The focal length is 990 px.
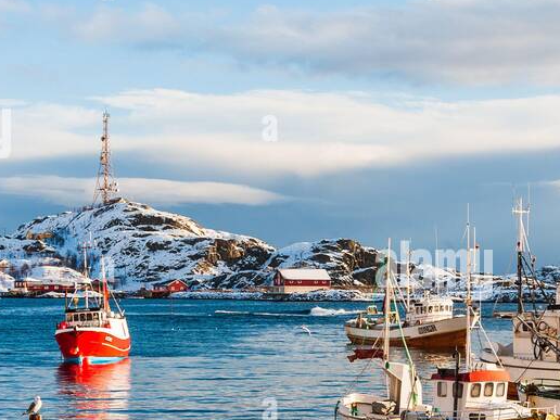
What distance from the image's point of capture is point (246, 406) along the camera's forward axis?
70.2 m

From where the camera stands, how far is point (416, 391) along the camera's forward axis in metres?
47.0

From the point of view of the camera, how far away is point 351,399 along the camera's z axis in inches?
1877

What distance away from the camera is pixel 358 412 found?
47.6 m

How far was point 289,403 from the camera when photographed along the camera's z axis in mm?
72201

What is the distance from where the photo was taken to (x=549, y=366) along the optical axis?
62.4m
